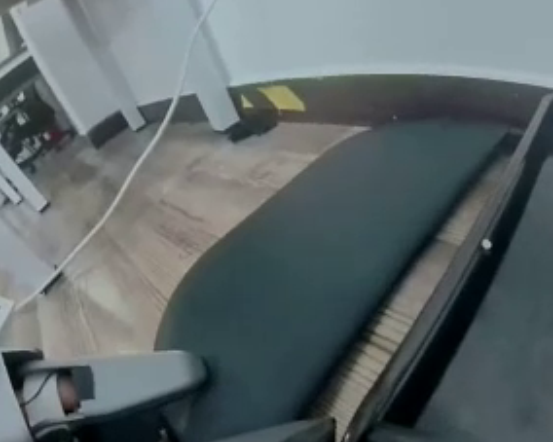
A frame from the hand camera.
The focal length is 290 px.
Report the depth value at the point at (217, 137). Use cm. Around 72.5 centimetres.
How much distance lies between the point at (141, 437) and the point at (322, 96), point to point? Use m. Approximately 0.524 metres.
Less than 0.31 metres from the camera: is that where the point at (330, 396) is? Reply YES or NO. YES
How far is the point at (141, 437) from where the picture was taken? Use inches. Close to 6.0 inches.
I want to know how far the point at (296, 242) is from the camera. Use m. About 0.266 metres.
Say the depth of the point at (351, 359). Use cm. Estimated at 19.5 centimetres.
